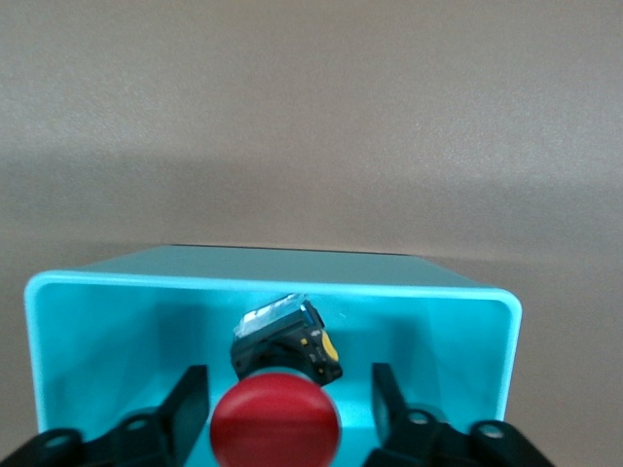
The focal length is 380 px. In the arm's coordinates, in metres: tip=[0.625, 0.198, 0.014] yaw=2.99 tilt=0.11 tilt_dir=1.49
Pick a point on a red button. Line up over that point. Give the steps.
Red button: at (276, 428)
Spot straight below the gripper: (293, 354)
Error right in the image ≈ 0.000 m
Error up in the image ≈ 0.021 m, after correcting for the viewing angle (in raw pixels, the point is below the landing spot)
Image right, in the arm's axes = (cos(yaw), sin(yaw)) = (cos(2.99), sin(2.99)) = (-0.989, 0.151)
Image up, in the arm's axes = (-sin(yaw), cos(yaw)) = (-0.151, -0.989)
Move = error right * image right + error up * image up = 0.000 * (-0.989, 0.151) + 0.021 * (-0.151, -0.989) = (-0.003, -0.021) m
Goal = tip + move = (0.625, 0.198) + (-0.003, -0.021) = (0.622, 0.177) m
Length of the move = sqrt((-0.003)^2 + (-0.021)^2) = 0.021 m
Lined up before moving (within 0.02 m)? 0.021 >= 0.02, so no
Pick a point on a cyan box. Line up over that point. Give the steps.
Cyan box: at (272, 282)
Spot straight below the gripper: (293, 354)
Error right in the image ≈ -0.001 m
Error up in the image ≈ 0.060 m
Image right, in the arm's axes = (cos(yaw), sin(yaw)) = (cos(2.99), sin(2.99)) = (-0.989, 0.151)
Image up, in the arm's axes = (-sin(yaw), cos(yaw)) = (-0.151, -0.989)
Move = error right * image right + error up * image up = -0.001 * (-0.989, 0.151) + 0.060 * (-0.151, -0.989) = (-0.008, -0.059) m
Goal = tip + move = (0.625, 0.198) + (-0.008, -0.059) = (0.617, 0.139) m
Length of the move = sqrt((-0.008)^2 + (-0.059)^2) = 0.060 m
Lined up before moving (within 0.02 m)? 0.060 >= 0.02, so no
